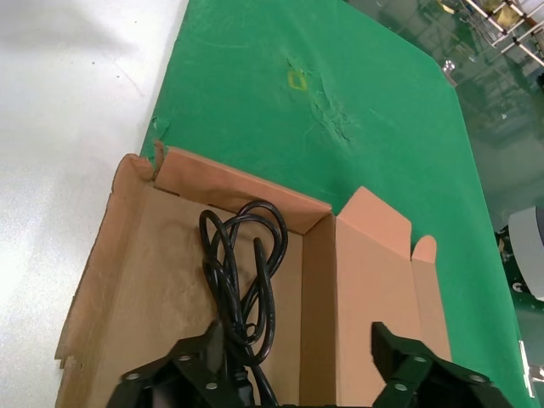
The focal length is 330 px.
Guess how far the point at (x=269, y=120) is from the lens. Give it in inches. Number only.
16.8
Tell me how far into the scene the point at (x=524, y=61) sits, measured from the camera. Give it in inches. Number only.
150.5
Looking at this photo, would you say the point at (x=405, y=130) is nearer to the camera than the box floor seen at (x=135, y=280)? Answer yes or no.
no
depth check: the point at (x=71, y=155) vs the point at (x=427, y=314), which is farther
point at (x=427, y=314)
I need to know: is the point at (x=428, y=90) over 20 inches from the camera? Answer yes or no.
yes
